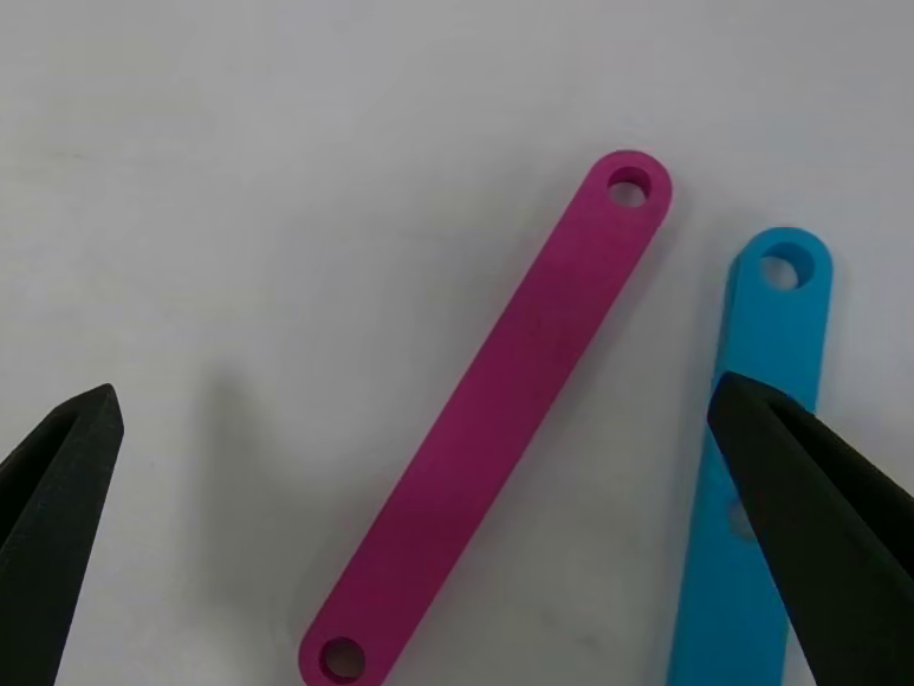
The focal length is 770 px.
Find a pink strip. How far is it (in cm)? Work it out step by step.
Location: (485, 427)
Opposite edges: (447, 404), (522, 450)
Apparent span = √((522 - 447)² + (450 - 404)²) = 88 px
True span ≈ 1.7 cm
Depth = focal length × true span / apparent span = 770 × 1.7 / 88 = 14.9 cm
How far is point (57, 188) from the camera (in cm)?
18.1
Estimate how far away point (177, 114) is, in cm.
18.1
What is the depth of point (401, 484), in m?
0.152
